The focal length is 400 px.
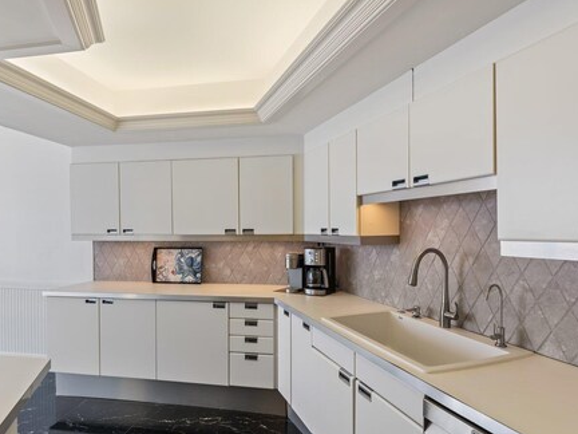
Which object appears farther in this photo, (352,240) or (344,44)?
(352,240)

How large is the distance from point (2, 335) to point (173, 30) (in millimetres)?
3798

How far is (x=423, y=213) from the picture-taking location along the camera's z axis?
7.87 ft

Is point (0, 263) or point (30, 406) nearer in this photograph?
point (30, 406)

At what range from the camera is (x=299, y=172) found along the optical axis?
351 centimetres

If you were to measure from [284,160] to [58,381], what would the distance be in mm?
2760

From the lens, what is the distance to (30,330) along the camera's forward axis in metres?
4.27

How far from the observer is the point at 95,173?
388 cm

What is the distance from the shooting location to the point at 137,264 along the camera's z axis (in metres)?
4.06

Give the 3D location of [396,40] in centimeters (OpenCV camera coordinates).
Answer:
(47, -77, 178)

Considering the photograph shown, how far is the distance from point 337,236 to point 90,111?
6.57 ft

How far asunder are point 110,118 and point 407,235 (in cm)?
244

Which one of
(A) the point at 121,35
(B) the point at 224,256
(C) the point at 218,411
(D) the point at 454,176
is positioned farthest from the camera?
(B) the point at 224,256

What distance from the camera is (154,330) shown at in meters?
3.29

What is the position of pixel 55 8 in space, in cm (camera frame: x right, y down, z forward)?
(-85, -75, 155)

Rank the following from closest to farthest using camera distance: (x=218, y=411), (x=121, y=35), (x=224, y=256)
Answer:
(x=121, y=35) < (x=218, y=411) < (x=224, y=256)

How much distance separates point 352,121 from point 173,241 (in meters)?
2.25

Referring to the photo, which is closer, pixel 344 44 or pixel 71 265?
pixel 344 44

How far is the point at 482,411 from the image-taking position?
1084mm

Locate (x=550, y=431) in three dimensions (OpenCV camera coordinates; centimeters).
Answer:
(66, 54, 96)

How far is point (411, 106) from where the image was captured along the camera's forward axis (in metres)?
2.00

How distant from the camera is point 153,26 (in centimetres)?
247

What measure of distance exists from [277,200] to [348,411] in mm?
1958
